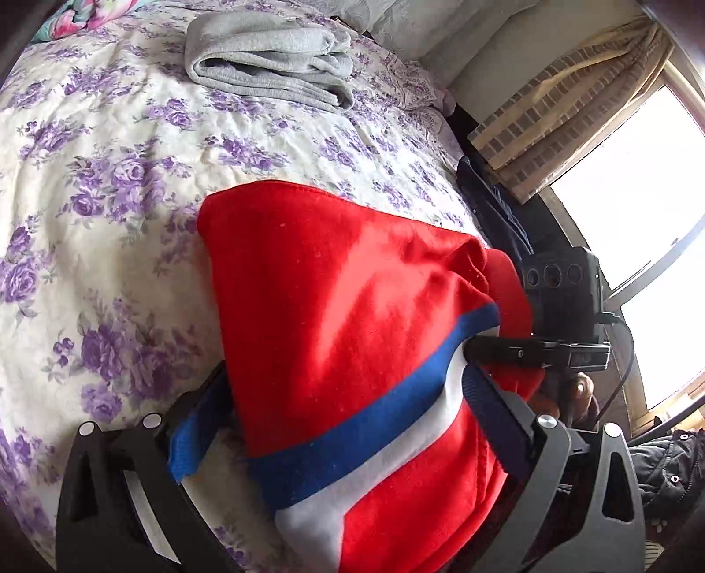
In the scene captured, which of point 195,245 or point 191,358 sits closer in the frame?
point 191,358

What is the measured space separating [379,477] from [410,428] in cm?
2.4

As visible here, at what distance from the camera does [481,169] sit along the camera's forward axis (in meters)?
0.75

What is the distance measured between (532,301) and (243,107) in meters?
0.34

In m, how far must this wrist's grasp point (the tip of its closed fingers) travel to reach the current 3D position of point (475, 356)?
0.08

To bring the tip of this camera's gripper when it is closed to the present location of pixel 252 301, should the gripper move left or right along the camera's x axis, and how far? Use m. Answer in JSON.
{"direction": "left", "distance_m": 0.032}

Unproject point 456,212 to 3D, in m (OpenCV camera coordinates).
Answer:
(0.175, -0.128, 0.411)

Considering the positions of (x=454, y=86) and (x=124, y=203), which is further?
(x=454, y=86)

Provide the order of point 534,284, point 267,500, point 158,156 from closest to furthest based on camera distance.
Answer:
point 267,500 < point 158,156 < point 534,284

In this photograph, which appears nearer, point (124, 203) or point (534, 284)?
point (124, 203)

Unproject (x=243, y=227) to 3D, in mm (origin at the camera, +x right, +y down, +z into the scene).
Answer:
(-39, -23, 93)

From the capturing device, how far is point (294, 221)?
94 millimetres

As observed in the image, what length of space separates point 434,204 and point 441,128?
56.8 cm

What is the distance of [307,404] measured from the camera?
7.8 cm

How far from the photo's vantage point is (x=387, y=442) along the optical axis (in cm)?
9.0

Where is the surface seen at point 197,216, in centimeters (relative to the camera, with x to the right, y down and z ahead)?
(-7.8, -3.7, 11.8)

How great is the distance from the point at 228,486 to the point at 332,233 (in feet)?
0.34

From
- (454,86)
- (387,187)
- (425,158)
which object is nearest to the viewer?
(387,187)

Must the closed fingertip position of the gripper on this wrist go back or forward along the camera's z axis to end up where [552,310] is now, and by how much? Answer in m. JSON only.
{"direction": "forward", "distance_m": 0.069}

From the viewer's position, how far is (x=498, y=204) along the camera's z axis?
480 mm

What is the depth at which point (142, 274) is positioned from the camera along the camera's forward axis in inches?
3.54

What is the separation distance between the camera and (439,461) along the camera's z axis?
101 millimetres

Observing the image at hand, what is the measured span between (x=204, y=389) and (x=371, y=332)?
66mm

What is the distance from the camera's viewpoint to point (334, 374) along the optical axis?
0.09 m

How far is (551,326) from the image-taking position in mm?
200

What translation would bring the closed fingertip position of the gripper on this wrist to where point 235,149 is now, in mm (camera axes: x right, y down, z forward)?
(-83, -136, 34)

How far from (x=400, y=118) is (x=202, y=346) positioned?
66.6 cm
